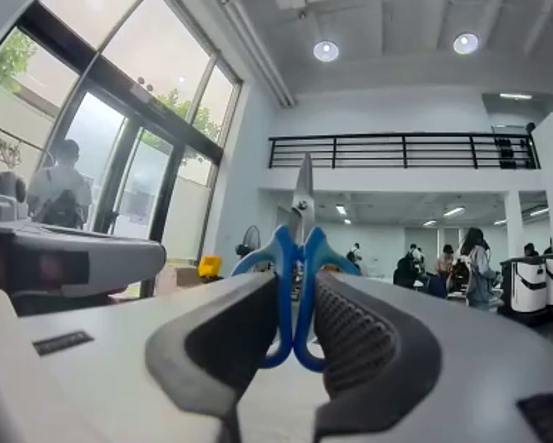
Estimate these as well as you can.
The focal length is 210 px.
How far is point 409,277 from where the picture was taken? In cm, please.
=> approx. 251.5 centimetres
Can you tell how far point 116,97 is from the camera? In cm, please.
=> approx. 186.2 centimetres
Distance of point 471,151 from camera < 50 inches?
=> nope
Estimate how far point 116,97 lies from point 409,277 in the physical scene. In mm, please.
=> approx. 4147 millimetres
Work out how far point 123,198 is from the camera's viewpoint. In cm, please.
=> approx. 233.4 centimetres
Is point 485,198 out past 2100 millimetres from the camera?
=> yep
